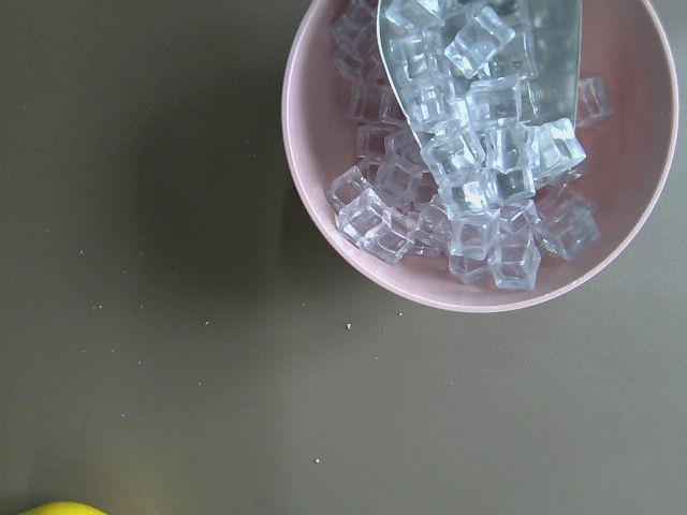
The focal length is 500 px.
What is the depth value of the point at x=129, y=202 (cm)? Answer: 34.0 centimeters or so.
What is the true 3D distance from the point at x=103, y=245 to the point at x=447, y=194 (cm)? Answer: Around 23.5 centimeters, point to point.
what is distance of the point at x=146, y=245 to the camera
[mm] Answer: Its depth is about 343 millimeters.
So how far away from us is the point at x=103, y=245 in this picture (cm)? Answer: Around 34.2 centimeters.
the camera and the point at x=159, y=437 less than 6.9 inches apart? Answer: no
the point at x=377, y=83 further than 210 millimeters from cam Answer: yes
